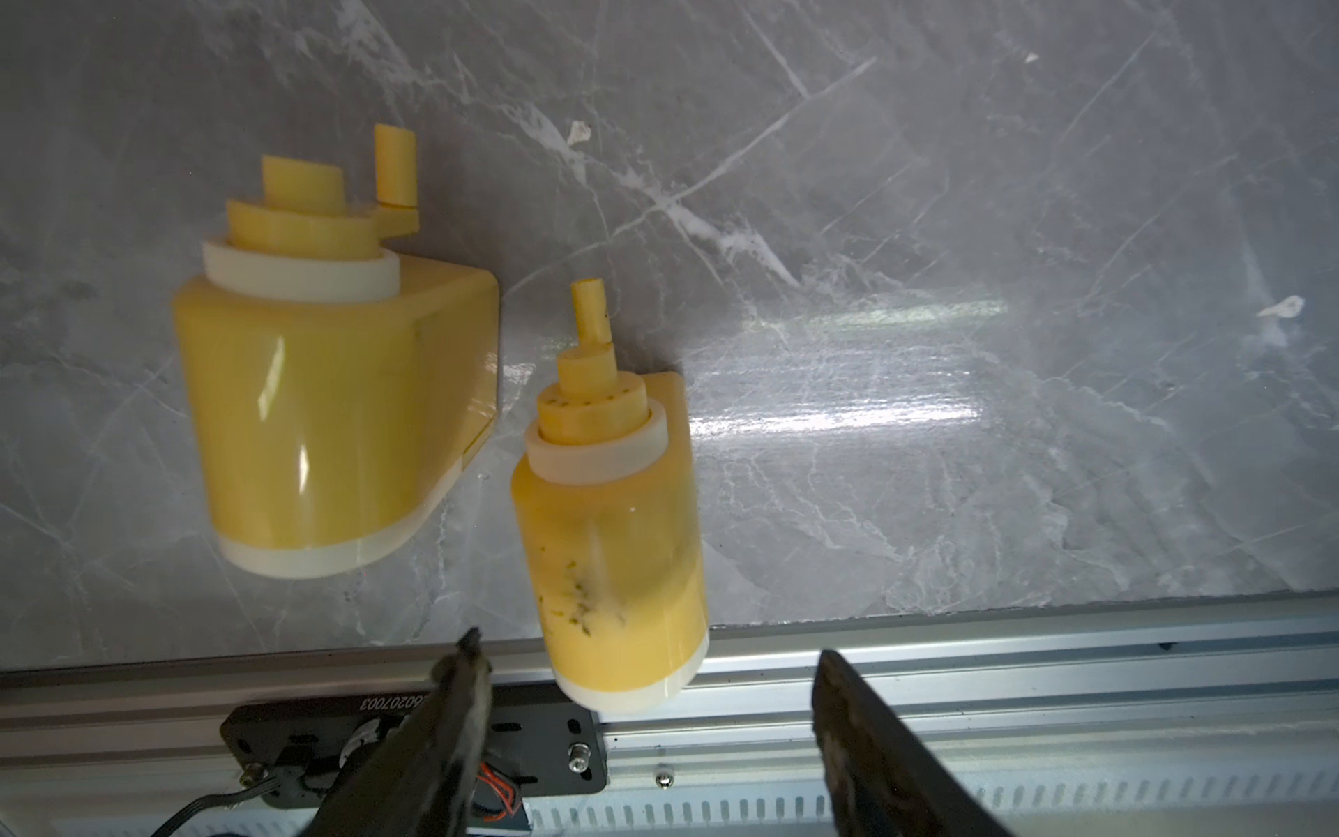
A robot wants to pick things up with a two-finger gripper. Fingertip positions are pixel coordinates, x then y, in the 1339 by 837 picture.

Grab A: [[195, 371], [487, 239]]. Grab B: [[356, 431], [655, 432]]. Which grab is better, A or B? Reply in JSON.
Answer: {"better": "A", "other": "finger_hits_object"}

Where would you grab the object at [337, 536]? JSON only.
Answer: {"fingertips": [[208, 213], [428, 539]]}

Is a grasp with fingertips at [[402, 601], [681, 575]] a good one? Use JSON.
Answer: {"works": false, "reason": "finger_hits_object"}

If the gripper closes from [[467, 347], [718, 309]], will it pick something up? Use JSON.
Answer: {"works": false, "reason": "off_balance"}

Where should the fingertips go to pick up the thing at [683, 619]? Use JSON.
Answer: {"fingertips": [[507, 509], [735, 481]]}

